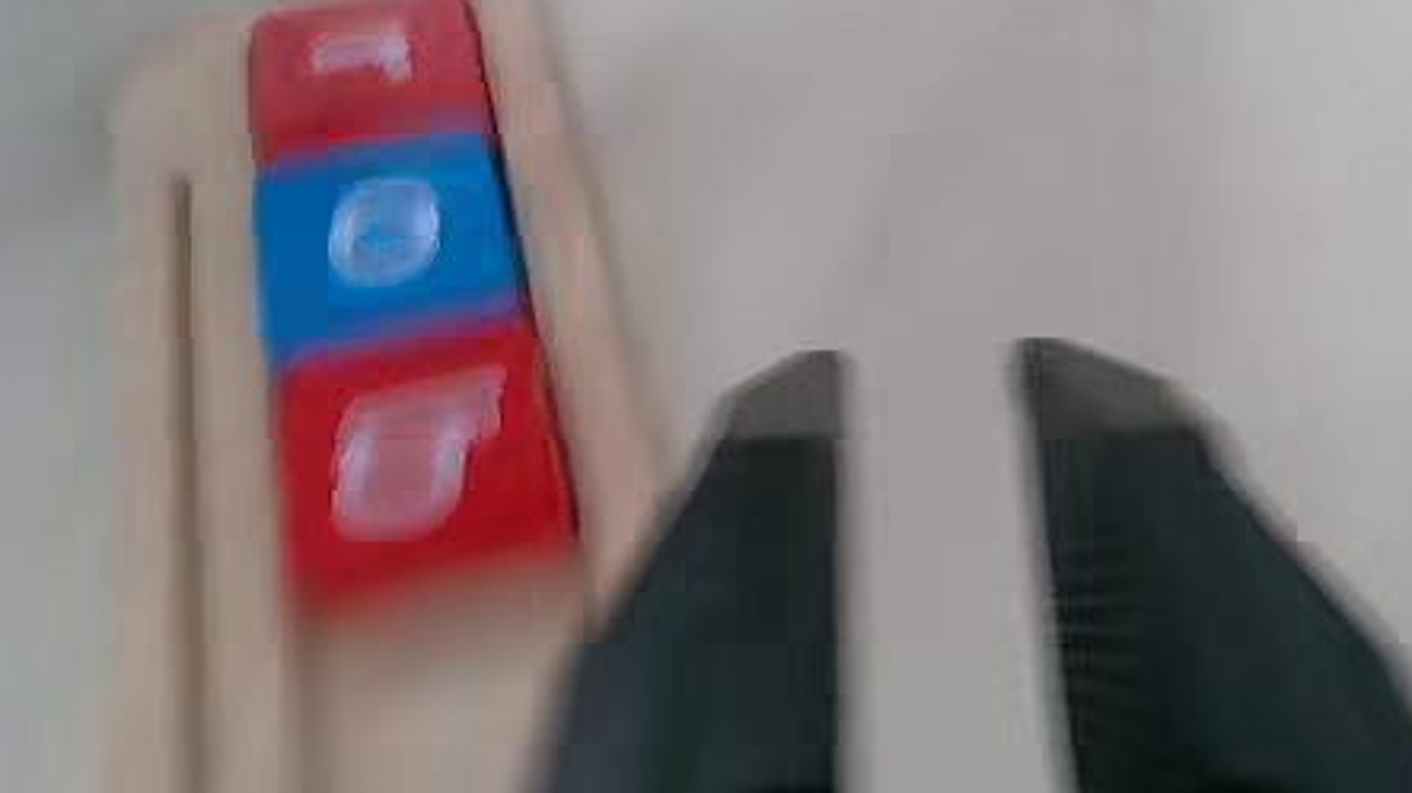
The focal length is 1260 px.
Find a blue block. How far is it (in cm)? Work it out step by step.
Location: (384, 237)
Edge pixels: (260, 266), (506, 215)
Apparent span = √((506 − 260)² + (266 − 215)²) = 251 px
Actual span ≈ 3.0 cm
Distance from the camera = focal length × actual span / apparent span = 1260 × 3.0 / 251 = 15.1 cm
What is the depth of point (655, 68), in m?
0.184
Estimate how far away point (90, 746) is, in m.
0.132
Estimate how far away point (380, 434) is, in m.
0.138
